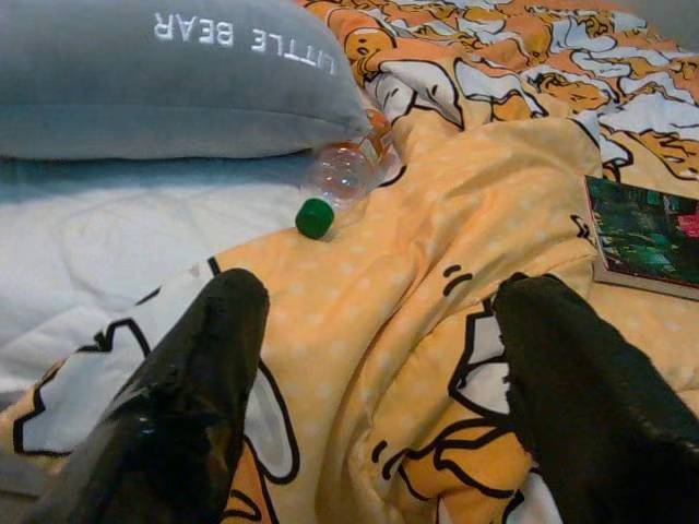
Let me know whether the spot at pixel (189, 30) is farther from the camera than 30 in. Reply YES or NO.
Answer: NO
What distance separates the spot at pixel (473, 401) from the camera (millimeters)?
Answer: 322 mm
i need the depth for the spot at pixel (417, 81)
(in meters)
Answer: 0.507 m
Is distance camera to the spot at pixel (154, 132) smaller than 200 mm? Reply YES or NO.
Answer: NO
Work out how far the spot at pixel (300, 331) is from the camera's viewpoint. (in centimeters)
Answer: 31.4 cm
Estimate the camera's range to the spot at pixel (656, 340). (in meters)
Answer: 0.321 m
